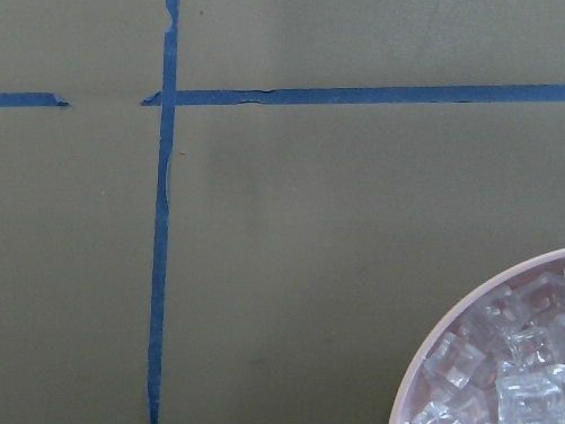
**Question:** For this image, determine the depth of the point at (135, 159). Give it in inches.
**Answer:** 14.1 in

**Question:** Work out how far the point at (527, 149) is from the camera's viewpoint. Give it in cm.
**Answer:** 30.8 cm

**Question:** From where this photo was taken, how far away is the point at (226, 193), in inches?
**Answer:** 13.6 in

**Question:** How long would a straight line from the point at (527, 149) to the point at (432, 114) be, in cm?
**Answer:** 6.0 cm

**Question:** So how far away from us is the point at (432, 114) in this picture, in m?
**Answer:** 0.320 m

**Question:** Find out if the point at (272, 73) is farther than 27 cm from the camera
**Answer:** yes

